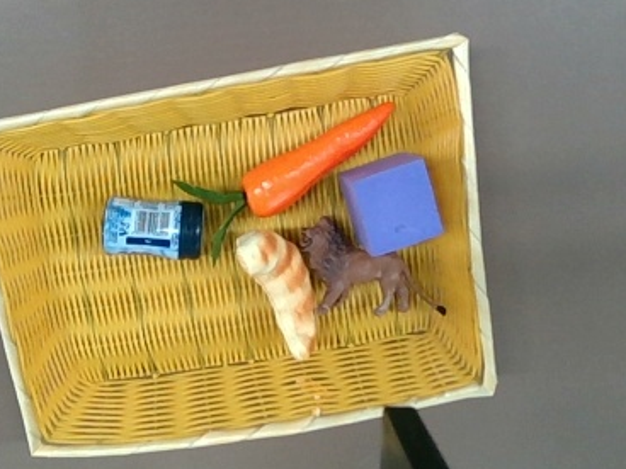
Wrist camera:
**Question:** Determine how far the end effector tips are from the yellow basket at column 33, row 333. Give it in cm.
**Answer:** 42.4 centimeters

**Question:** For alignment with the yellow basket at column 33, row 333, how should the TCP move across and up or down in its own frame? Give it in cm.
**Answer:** 15.8 centimeters left, 11.2 centimeters down

